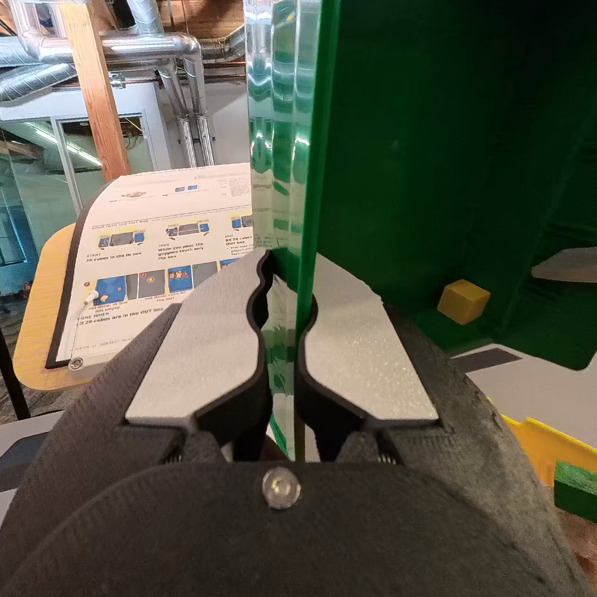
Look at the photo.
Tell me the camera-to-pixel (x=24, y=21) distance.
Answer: 205.0 cm.
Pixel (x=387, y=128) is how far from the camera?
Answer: 17.2 cm.
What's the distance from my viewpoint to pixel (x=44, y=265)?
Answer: 36.8 cm.
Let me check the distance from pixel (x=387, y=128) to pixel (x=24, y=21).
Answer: 348.6 cm.
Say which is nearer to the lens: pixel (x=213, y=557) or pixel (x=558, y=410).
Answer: Pixel (x=213, y=557).
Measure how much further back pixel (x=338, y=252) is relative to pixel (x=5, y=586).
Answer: 14.8 cm.
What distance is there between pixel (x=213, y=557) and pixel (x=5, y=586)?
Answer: 2.9 cm.
